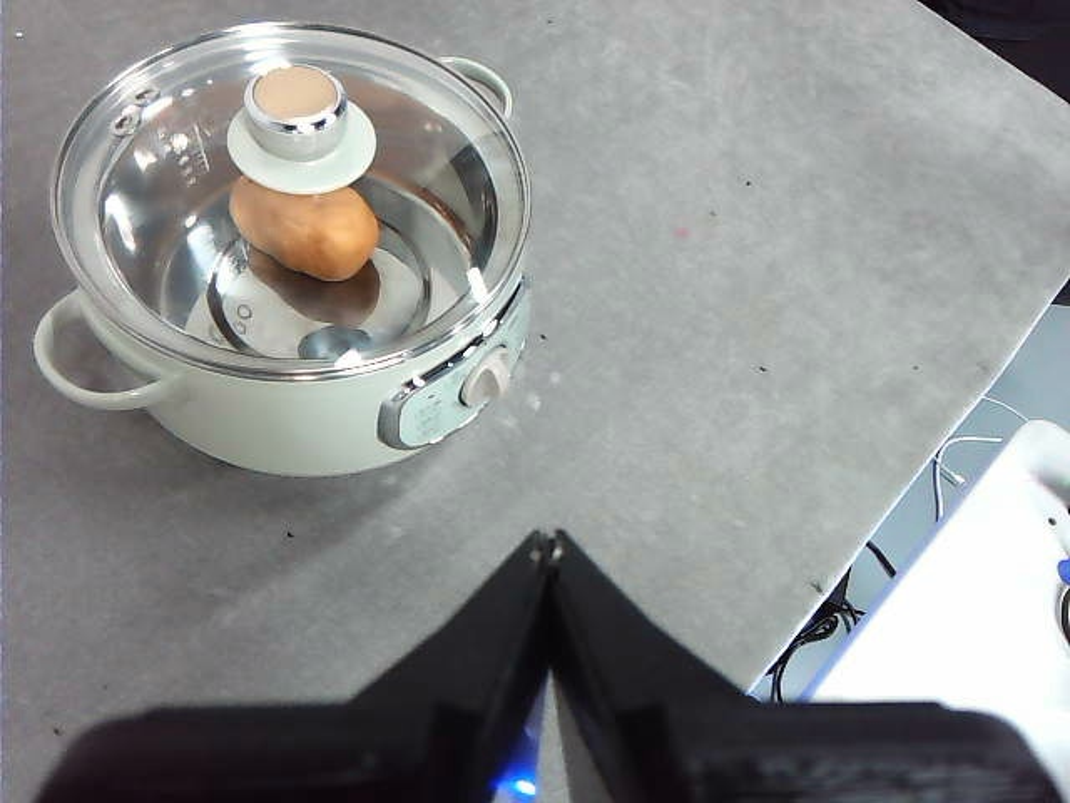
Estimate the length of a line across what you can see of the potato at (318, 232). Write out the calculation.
Real size ≈ 8.3 cm
Endpoints: (234, 223), (378, 239)
Size in the image = √((378 - 234)² + (239 - 223)²) = 145 px
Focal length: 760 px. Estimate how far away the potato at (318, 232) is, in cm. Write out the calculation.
Distance from the camera = focal length · real size / size in the image = 760 · 8.3 / 145 = 43.5 cm
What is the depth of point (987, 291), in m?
0.623
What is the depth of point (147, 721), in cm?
5.6
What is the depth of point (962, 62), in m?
0.769
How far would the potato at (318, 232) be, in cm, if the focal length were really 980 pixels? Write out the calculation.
Distance from the camera = focal length · real size / size in the image = 980 · 8.3 / 145 = 56.1 cm
